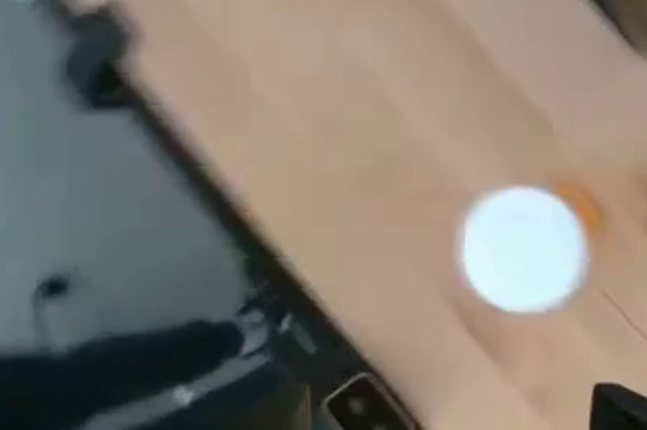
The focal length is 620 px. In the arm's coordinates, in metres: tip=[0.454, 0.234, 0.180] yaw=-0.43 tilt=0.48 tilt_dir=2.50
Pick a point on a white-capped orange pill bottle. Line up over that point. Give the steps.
White-capped orange pill bottle: at (525, 249)
Where the gripper would land: (587, 278)
Error right in the image ~ -0.021 m
Error up in the image ~ 0.008 m
Image right, in the arm's axes = (cos(yaw), sin(yaw)) = (cos(-0.43), sin(-0.43)) = (0.909, -0.417)
Image up, in the arm's axes = (-sin(yaw), cos(yaw)) = (0.417, 0.909)
Move = error right * image right + error up * image up = -0.021 * (0.909, -0.417) + 0.008 * (0.417, 0.909) = (-0.016, 0.016) m
Goal = tip + move = (0.454, 0.234) + (-0.016, 0.016) = (0.438, 0.250) m
Distance to move = sqrt((-0.016)**2 + 0.016**2) = 0.023 m
Lined up before moving (within 0.02 m)? 0.023 >= 0.02, so no
